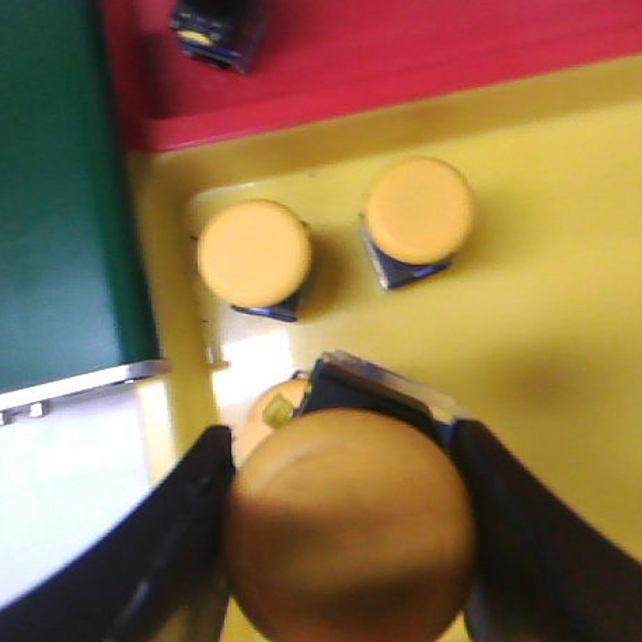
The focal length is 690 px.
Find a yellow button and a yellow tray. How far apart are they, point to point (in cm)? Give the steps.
Yellow button: at (419, 203), depth: about 23.7 cm
Yellow tray: at (609, 323), depth: about 30.6 cm
Gap in the image plane: about 10.1 cm
Depth gap = 30.6 - 23.7 = 6.9 cm
Distance = sqrt(gap in the image plane^2 + depth gap^2) = sqrt(10.1^2 + 6.9^2) = 12.2 cm
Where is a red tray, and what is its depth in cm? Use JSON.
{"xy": [360, 39], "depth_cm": 32.2}
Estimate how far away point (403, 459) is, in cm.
9.4
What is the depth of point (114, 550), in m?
0.077
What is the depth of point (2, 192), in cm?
24.7
